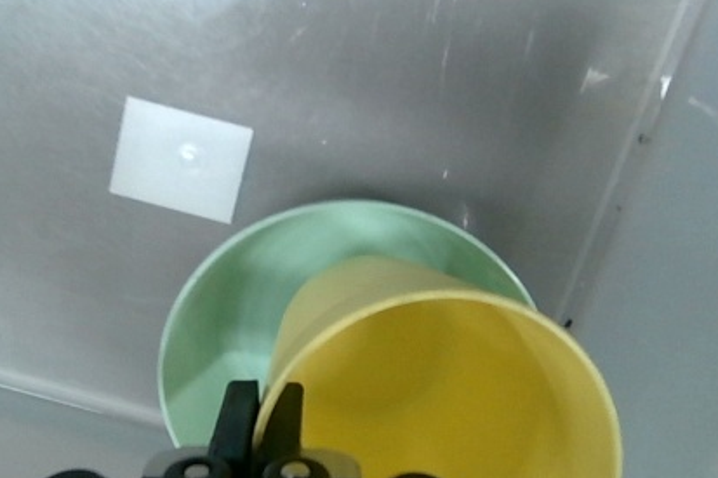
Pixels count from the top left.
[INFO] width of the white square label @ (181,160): 5 cm
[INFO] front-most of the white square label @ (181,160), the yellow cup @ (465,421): the yellow cup
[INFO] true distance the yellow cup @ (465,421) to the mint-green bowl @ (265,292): 7 cm
